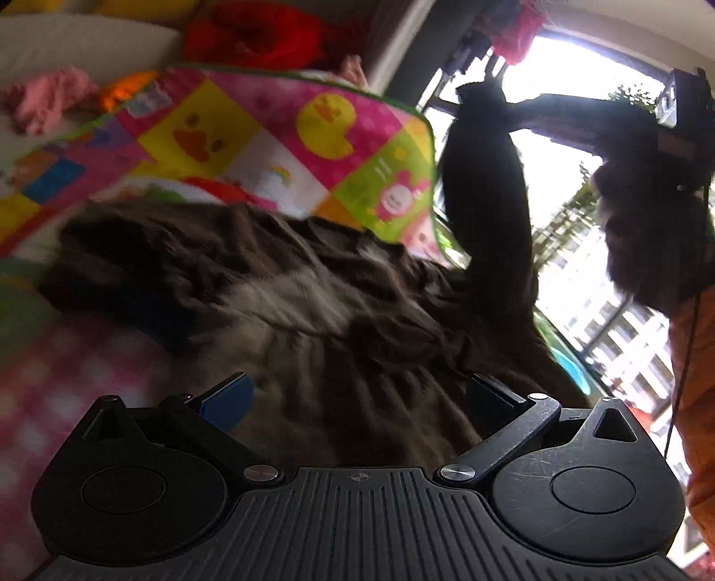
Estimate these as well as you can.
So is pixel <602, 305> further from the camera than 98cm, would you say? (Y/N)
Y
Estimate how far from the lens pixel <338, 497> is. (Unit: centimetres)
Roughly 5.6cm.
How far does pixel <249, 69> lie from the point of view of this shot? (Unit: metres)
Pixel <249, 69> sits about 0.518m away.
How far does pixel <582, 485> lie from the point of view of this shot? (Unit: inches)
I'd estimate 1.9in.
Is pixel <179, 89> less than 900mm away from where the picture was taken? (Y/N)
Y
